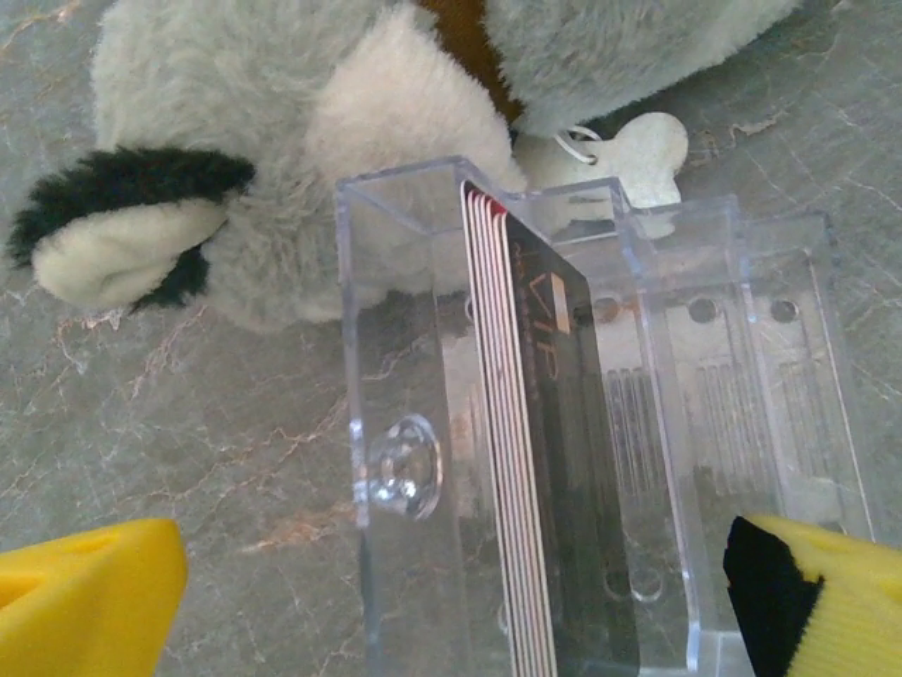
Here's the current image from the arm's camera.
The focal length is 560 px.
**Question:** Moving sideways at a steady speed, the plush toy at (283, 157) would exit the picture quickest by heading which way, left or right?
**Answer:** left

**Question:** Filling the blank in 'the plush toy at (283, 157) is to the ___ of the credit cards at (543, 467)', which word makes it true, right or left?
**Answer:** left

